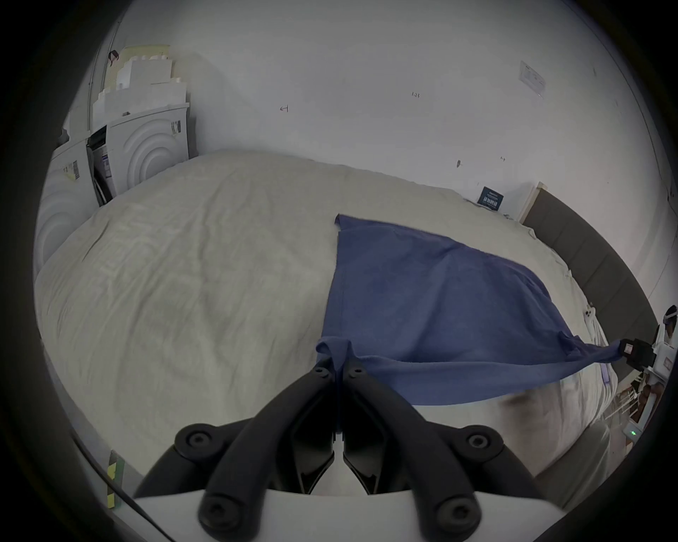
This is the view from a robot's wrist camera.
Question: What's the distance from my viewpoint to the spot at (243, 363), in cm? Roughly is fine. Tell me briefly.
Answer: I'd say 19 centimetres.

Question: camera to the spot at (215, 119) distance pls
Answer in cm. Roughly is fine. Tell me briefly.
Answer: The spot at (215, 119) sits about 81 centimetres away.

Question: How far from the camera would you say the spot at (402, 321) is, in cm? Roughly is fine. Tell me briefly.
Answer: About 26 centimetres from the camera.

